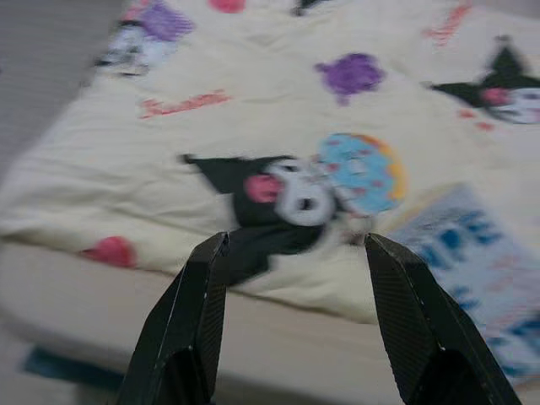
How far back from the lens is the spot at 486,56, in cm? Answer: ~62.8 cm
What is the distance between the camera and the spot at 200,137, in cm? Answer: ~47.6 cm
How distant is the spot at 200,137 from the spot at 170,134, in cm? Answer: ~4.1 cm
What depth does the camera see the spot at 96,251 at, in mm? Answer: ~409 mm
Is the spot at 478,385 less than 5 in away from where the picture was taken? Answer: yes
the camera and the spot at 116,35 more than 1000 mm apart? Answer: no
